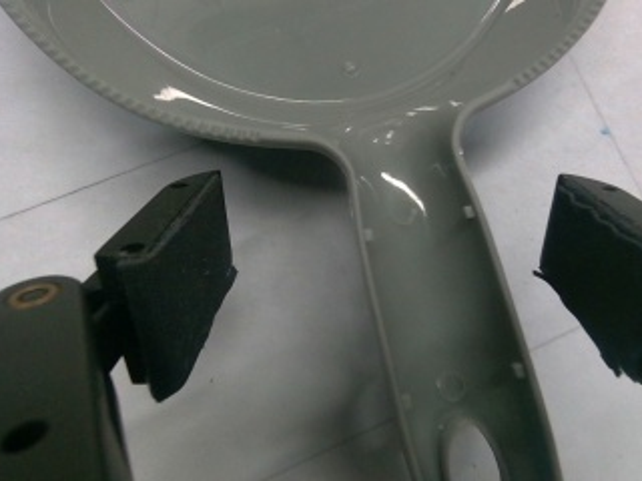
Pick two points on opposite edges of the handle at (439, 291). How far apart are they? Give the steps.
Actual size ≈ 7.2 cm
Endpoints: (396, 117), (472, 422)
Size in pixels = √((472 - 396)² + (422 - 117)²) = 314 px
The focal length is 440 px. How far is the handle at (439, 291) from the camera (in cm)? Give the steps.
Depth = focal length · actual size / size in pixels = 440 · 7.2 / 314 = 10.1 cm
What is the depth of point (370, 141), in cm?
10.4
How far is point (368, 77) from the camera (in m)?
0.13
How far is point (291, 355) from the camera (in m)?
0.12
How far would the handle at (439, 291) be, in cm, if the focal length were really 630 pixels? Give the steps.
Depth = focal length · actual size / size in pixels = 630 · 7.2 / 314 = 14.4 cm
